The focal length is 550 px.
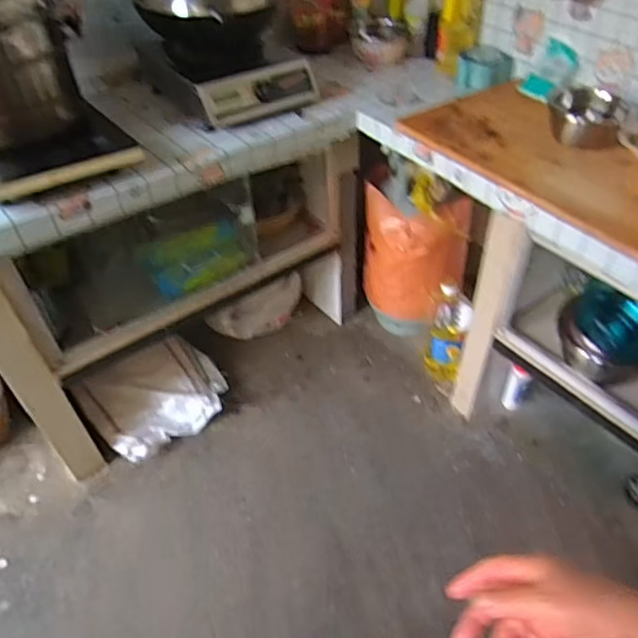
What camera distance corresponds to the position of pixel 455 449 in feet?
5.270

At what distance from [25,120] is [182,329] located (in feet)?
2.834

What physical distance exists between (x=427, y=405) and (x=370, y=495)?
14.79 inches

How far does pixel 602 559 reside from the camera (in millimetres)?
1344

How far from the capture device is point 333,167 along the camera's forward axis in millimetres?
1549

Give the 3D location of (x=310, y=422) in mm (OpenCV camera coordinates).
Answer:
(-12, 314, 1704)

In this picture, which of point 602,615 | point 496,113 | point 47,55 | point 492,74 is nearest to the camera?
point 602,615

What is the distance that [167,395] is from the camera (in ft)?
5.591

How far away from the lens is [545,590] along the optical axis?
0.373m

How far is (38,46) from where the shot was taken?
1.090 metres

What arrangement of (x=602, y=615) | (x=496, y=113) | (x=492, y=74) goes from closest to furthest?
(x=602, y=615)
(x=496, y=113)
(x=492, y=74)

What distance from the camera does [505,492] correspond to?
58.66 inches

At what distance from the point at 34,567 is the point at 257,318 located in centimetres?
90.1

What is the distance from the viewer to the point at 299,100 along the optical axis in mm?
1367

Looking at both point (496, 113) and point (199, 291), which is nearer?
point (496, 113)

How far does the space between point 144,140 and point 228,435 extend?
857mm

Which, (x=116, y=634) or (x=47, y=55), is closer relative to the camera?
(x=47, y=55)

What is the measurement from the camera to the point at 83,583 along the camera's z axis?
1.421m

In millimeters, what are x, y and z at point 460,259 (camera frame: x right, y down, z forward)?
(471, -196, 1739)

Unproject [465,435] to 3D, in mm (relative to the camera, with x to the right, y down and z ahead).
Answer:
(458, 357, 1638)

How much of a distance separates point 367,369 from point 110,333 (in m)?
0.814

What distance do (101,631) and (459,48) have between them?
5.726ft

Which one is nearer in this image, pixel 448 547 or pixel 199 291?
pixel 448 547
